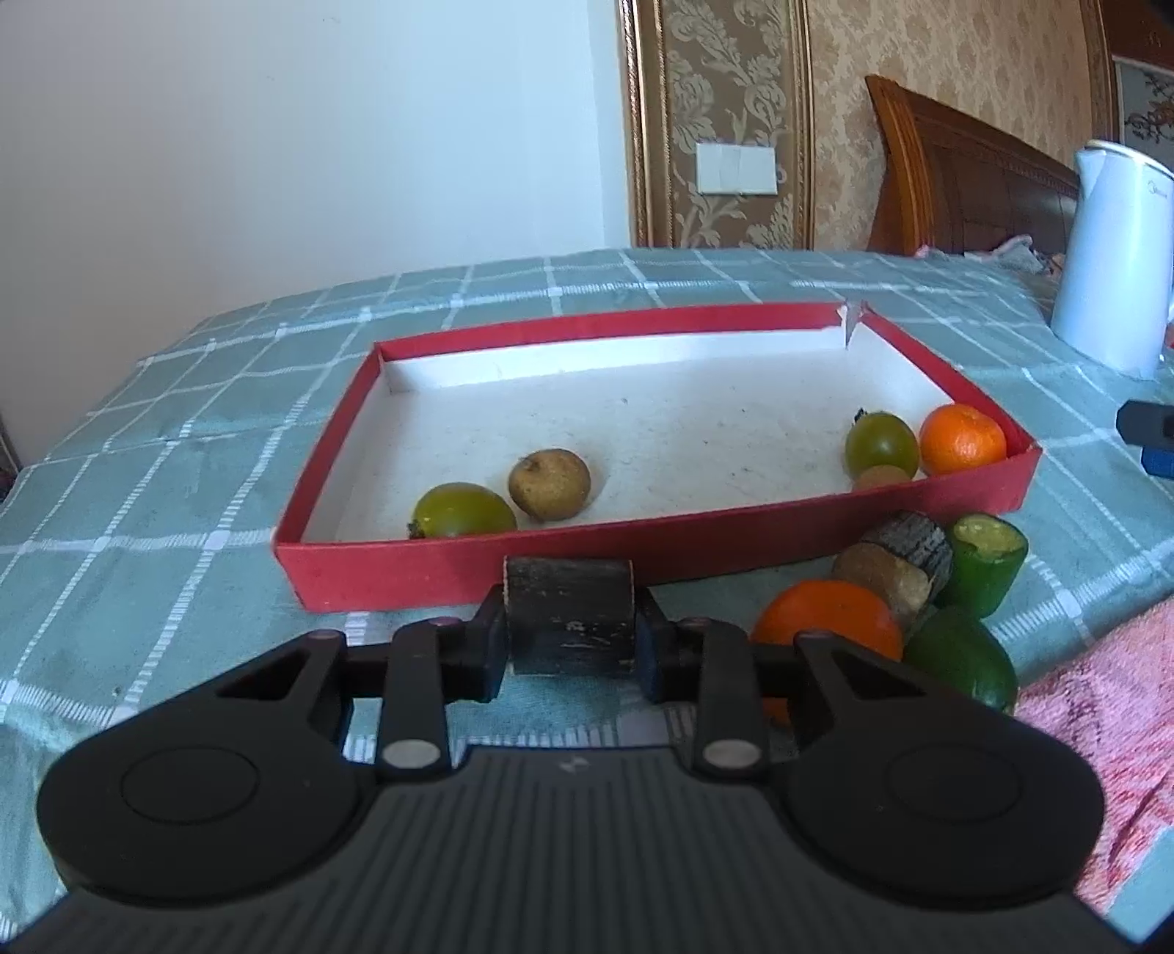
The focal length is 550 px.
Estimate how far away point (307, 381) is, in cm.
36.4
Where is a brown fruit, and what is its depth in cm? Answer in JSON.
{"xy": [548, 481], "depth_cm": 20.0}
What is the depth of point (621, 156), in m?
0.77
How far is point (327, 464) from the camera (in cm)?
21.9
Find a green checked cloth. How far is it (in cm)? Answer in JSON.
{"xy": [140, 574], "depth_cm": 19.6}
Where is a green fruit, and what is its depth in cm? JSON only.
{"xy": [450, 508], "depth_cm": 17.5}
